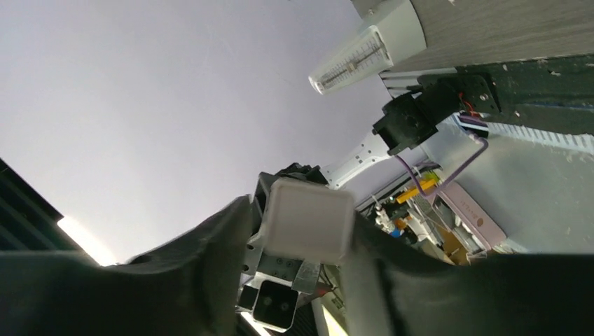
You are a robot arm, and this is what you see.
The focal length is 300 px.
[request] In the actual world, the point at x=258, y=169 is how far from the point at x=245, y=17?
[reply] ~38.8 centimetres
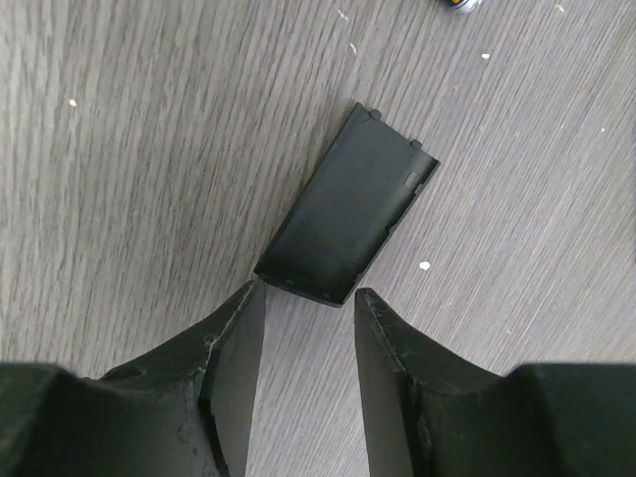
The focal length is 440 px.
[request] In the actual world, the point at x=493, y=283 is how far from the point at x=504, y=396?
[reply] ~18.1 centimetres
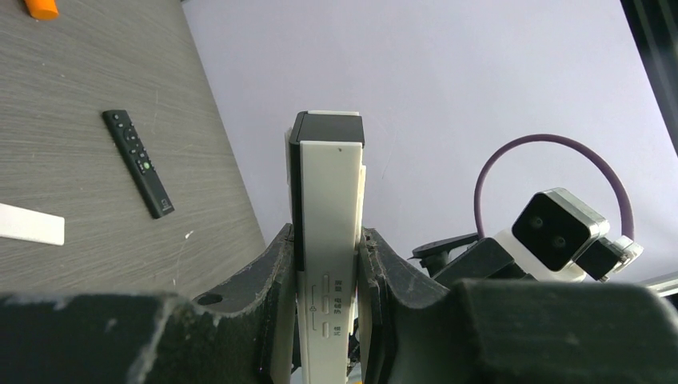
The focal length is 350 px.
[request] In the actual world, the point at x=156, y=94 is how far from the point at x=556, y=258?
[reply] ~60.7 centimetres
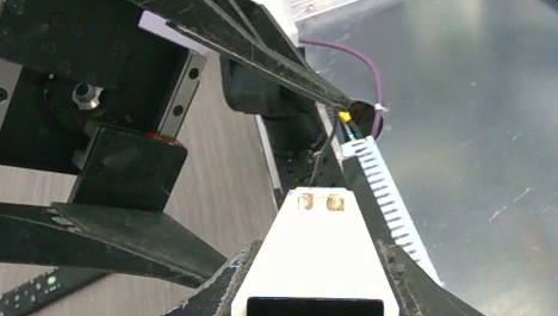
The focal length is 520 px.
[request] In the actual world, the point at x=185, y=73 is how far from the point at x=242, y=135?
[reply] ~42.2 centimetres
